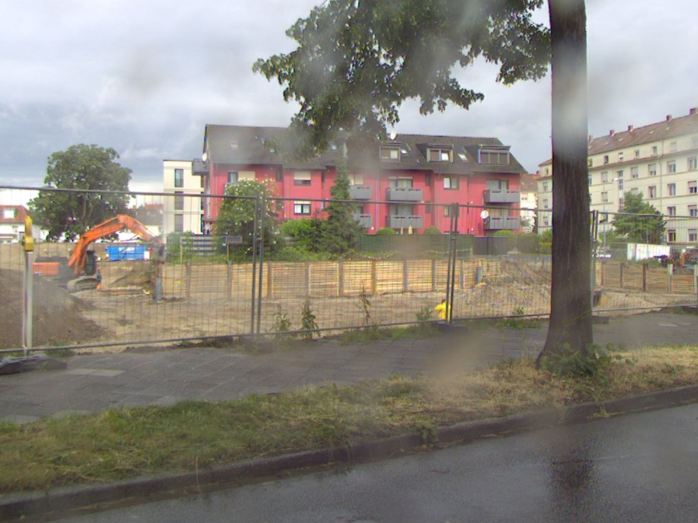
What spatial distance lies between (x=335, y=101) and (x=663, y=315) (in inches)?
360

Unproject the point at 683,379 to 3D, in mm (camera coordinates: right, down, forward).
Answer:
(3695, 1256, 7840)

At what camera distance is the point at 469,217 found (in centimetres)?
7407

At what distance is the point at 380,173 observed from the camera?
70.9 metres

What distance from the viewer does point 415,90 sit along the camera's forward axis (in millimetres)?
7660

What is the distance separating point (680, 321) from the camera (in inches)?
498

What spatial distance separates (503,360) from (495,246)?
56068mm

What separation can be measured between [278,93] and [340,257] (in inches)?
1701

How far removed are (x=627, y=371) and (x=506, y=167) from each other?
70.1m

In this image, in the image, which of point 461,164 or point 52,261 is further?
point 461,164

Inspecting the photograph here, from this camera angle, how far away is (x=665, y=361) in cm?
808

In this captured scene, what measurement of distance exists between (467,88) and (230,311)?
27.3m

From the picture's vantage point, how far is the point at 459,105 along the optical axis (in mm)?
9118

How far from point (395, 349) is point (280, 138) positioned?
2940 mm

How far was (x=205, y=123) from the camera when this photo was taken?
69424 mm

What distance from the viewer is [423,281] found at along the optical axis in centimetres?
5570

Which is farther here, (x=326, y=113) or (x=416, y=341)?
(x=416, y=341)

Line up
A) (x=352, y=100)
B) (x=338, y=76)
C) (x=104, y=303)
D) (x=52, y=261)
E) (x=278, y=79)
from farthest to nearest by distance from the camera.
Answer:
(x=52, y=261) → (x=104, y=303) → (x=278, y=79) → (x=338, y=76) → (x=352, y=100)

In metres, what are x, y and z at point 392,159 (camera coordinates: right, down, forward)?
(4.48, -10.32, 70.85)

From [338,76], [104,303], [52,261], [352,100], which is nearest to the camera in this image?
[352,100]

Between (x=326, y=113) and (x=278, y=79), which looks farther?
(x=278, y=79)

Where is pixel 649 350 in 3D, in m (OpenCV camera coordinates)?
(3.81, 1.08, 8.95)

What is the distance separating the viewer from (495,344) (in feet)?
31.3
